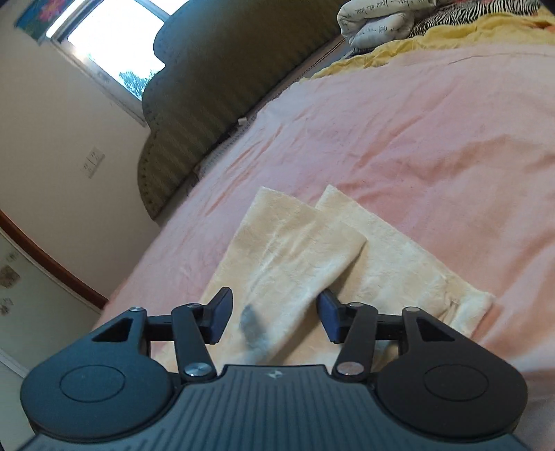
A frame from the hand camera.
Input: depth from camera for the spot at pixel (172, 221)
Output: 67.4 centimetres
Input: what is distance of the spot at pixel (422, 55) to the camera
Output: 25.7 centimetres
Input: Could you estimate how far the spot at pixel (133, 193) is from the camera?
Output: 133.2 centimetres
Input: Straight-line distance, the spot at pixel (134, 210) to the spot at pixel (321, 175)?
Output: 144.2 centimetres
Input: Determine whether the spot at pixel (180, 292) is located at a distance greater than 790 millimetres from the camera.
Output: no
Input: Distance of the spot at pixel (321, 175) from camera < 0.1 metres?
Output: no
